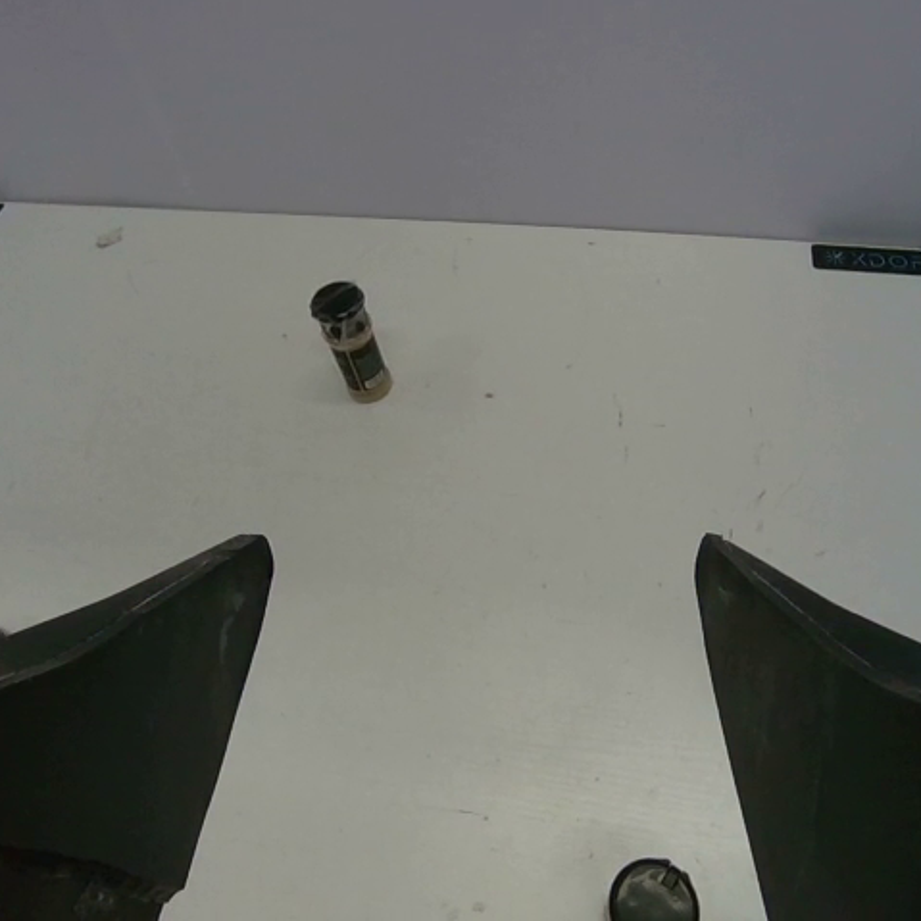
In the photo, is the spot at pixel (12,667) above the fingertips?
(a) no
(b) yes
a
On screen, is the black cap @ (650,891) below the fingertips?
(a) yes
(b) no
a
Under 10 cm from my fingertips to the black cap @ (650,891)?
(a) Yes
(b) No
b
